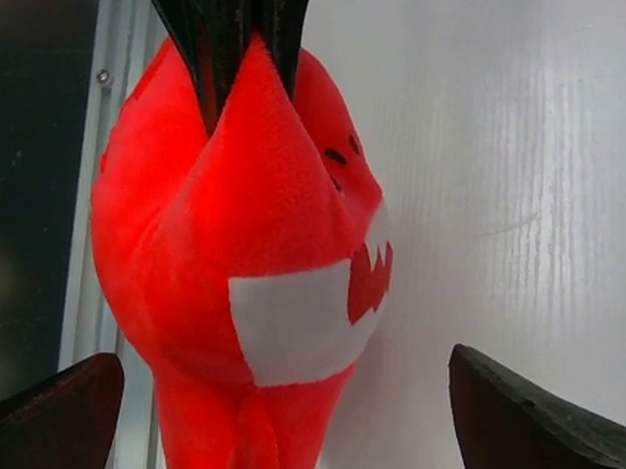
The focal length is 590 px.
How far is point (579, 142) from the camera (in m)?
0.32
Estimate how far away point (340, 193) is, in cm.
16.8
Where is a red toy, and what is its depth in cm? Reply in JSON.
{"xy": [244, 254], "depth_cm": 14.0}
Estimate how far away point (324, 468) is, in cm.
32.7
